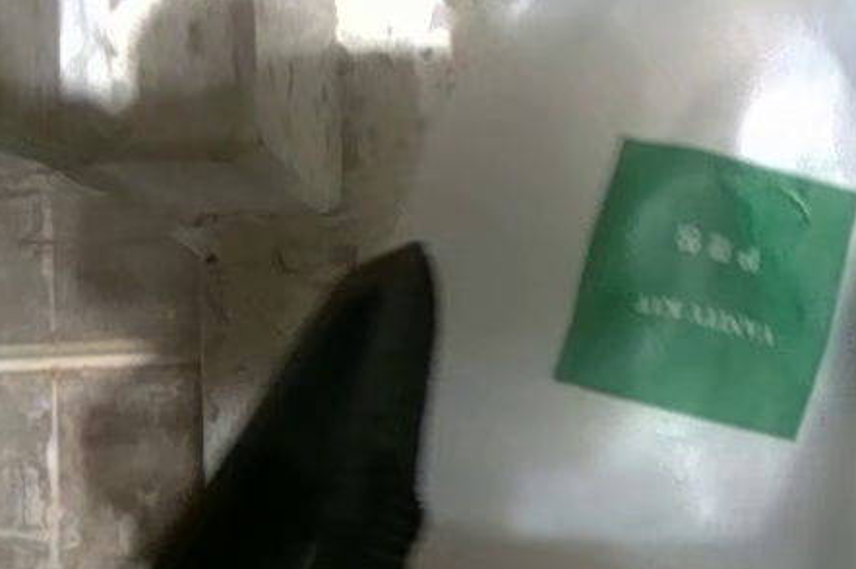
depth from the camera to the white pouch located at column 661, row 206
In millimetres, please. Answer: Roughly 143 millimetres from the viewpoint.
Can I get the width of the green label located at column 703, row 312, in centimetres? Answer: Maybe 2.9 centimetres.
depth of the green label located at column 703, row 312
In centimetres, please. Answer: Close to 14.4 centimetres.
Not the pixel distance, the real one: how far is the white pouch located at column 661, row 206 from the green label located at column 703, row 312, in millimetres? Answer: I'd say 13 millimetres.
